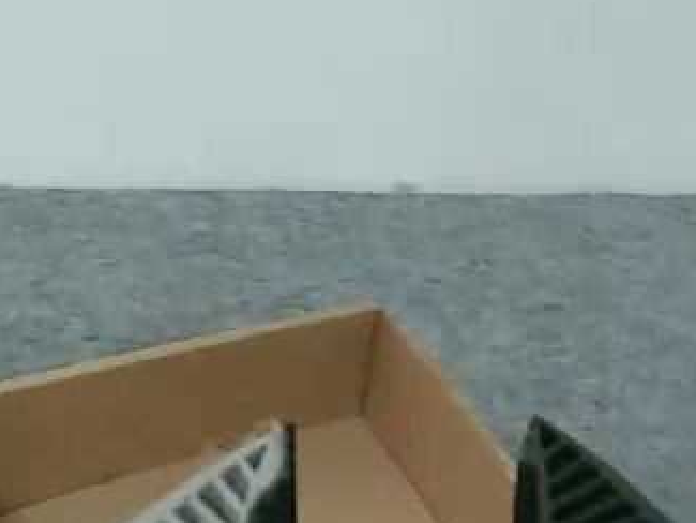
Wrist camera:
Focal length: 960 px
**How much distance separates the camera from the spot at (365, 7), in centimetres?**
Roughly 54 cm.

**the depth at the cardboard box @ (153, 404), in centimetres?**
The camera is 39 cm from the cardboard box @ (153, 404).

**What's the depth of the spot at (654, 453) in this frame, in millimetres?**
Roughly 439 mm.

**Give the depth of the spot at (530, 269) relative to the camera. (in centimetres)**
Estimated at 54 cm.

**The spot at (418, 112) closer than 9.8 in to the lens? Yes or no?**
no

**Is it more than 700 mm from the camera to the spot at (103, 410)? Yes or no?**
no

